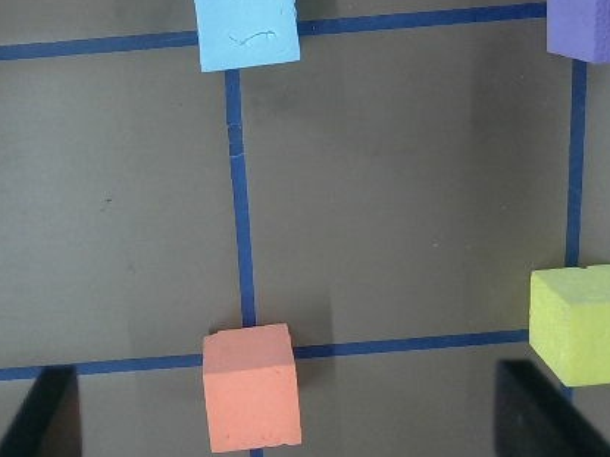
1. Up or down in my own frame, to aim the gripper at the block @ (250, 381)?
Down.
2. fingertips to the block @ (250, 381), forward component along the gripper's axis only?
~0.275 m.
